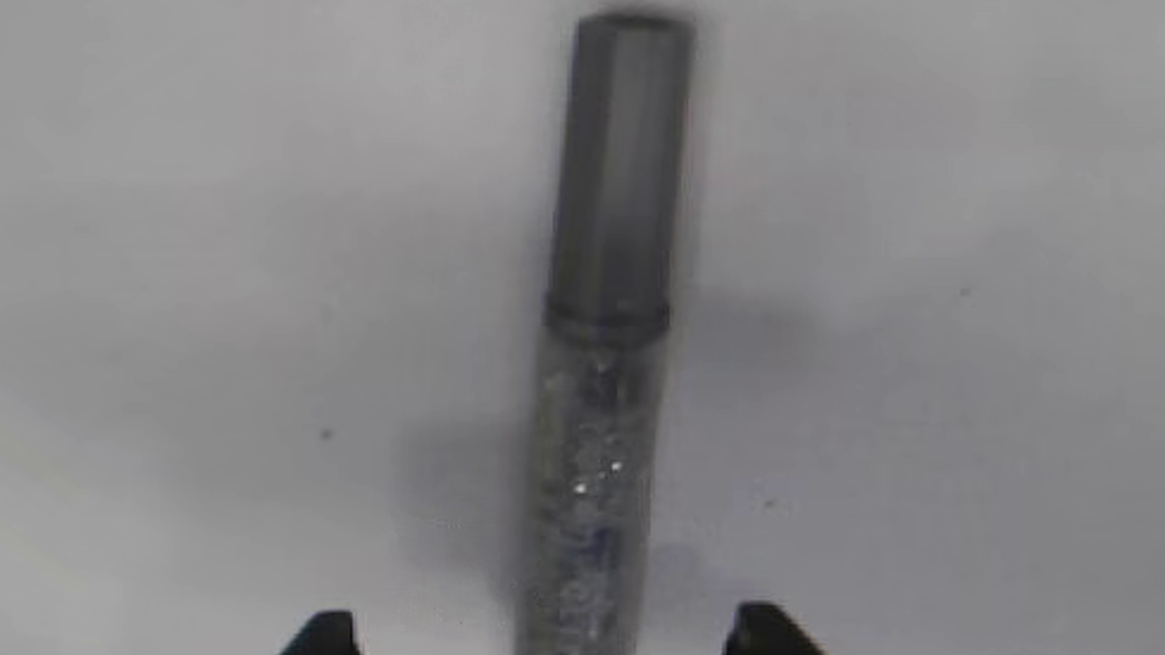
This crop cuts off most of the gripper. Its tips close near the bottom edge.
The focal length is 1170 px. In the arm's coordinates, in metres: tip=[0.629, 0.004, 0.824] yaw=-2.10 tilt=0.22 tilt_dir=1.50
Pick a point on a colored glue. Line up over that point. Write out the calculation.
Colored glue: pixel (589, 587)
Going straight down, the gripper lands at: (560, 548)
Offset right in the image ~ 0.003 m
Offset up in the image ~ -0.005 m
Image right, in the arm's axes = (cos(yaw), sin(yaw)) = (cos(-2.10), sin(-2.10)) = (-0.505, -0.863)
Image up, in the arm's axes = (-sin(yaw), cos(yaw)) = (0.863, -0.505)
Move = offset right * image right + offset up * image up = 0.003 * (-0.505, -0.863) + (-0.005) * (0.863, -0.505) = (-0.006, 0.000) m
New position = tip + move = (0.629, 0.004) + (-0.006, 0.000) = (0.623, 0.004) m
Distance to move = sqrt((-0.006)**2 + 0.000**2) = 0.006 m
Lined up before moving (within 0.02 m)? 0.006 < 0.02, so yes
